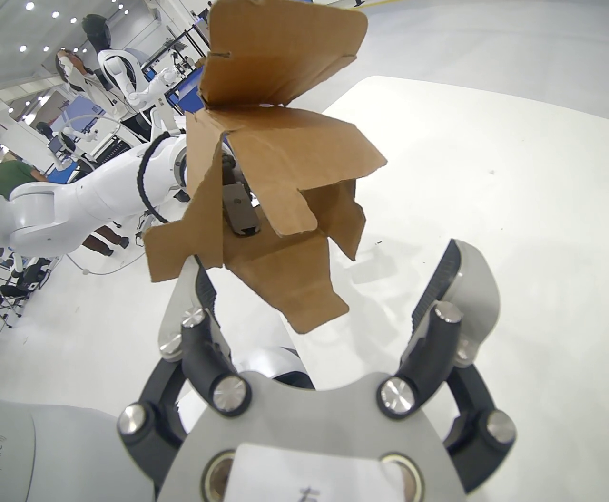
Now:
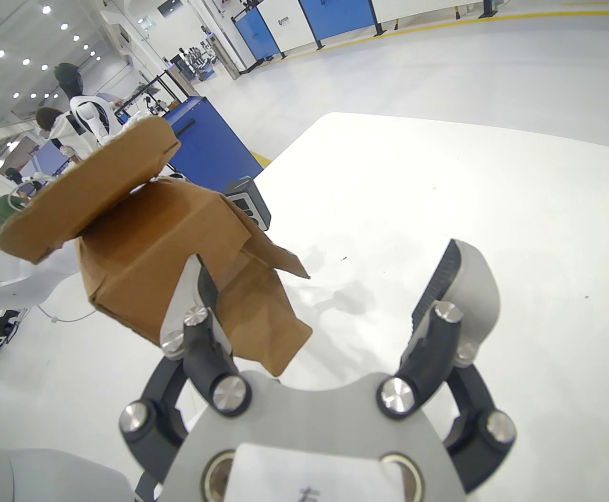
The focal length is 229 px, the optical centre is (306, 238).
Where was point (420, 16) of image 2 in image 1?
out of view
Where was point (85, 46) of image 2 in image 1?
[114, 0]
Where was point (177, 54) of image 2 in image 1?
[205, 8]
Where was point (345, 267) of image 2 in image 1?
[380, 251]
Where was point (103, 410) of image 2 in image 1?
[127, 357]
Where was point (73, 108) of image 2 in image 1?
[100, 62]
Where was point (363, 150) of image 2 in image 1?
[410, 120]
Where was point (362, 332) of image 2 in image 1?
[396, 323]
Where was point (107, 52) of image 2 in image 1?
[135, 5]
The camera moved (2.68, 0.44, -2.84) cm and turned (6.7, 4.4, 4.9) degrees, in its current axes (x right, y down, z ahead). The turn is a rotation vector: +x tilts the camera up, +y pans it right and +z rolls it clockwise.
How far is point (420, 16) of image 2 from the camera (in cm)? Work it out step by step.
Match in image 1: out of view, so can't triangulate
Depth ~ 290.8 cm
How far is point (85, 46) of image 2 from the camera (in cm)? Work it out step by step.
Match in image 1: (114, 0)
Lens distortion: too large to triangulate
Depth ~ 440.0 cm
